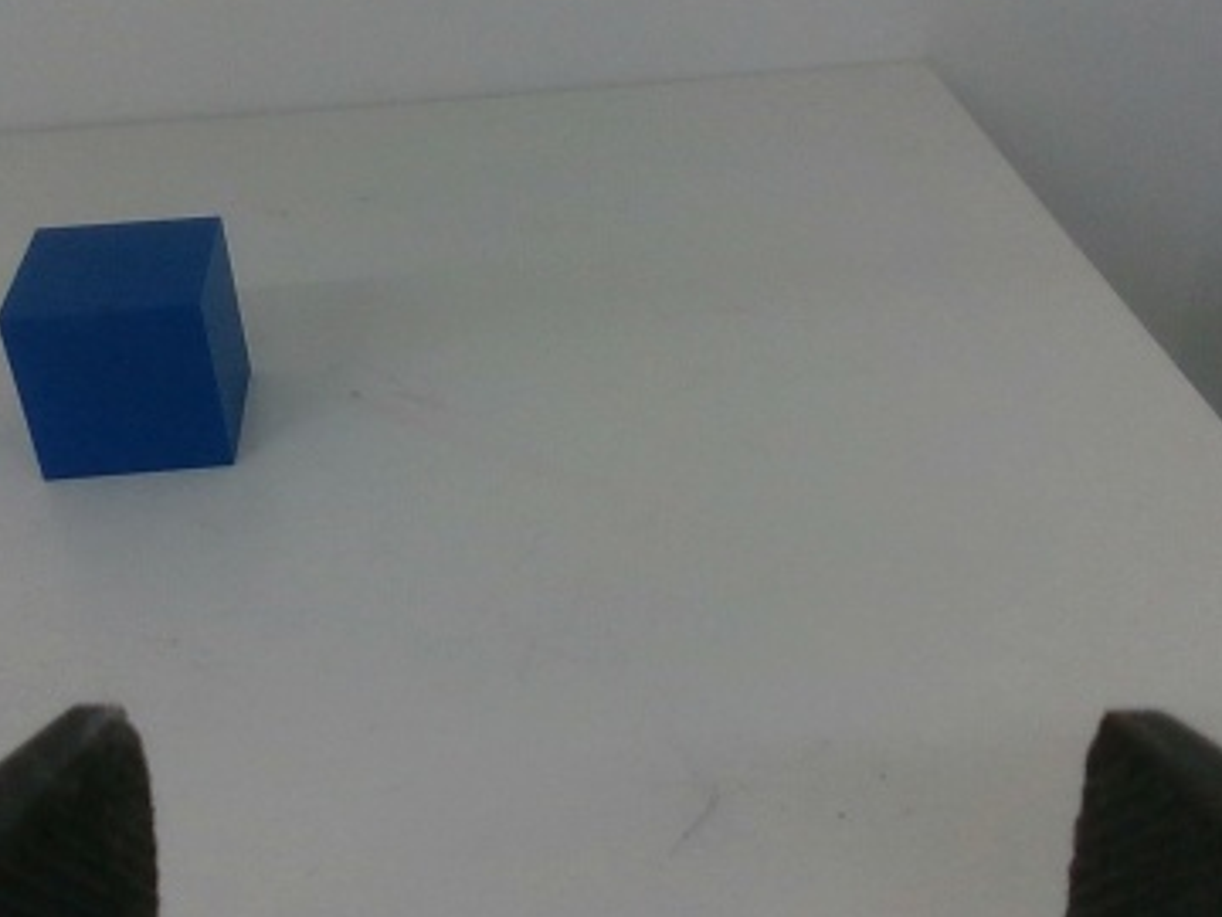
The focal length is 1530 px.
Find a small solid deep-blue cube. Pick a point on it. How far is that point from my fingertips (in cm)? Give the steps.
Where the fingertips would meet: pixel (608, 822), depth ≈ 11.9 cm
Small solid deep-blue cube: pixel (117, 320), depth ≈ 38.6 cm
Ahead = object depth − fingertip depth = 38.6 − 11.9 = 26.7 cm
Right of the fingertips ≈ -10.7 cm
Down from the fingertips ≈ -5.4 cm
Distance = √(ahead² + right² + down²) = √(26.7² + (-10.7)² + (-5.4)²) = 29.3 cm
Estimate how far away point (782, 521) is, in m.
0.381
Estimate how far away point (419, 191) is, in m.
0.557
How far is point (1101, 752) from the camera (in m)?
0.113
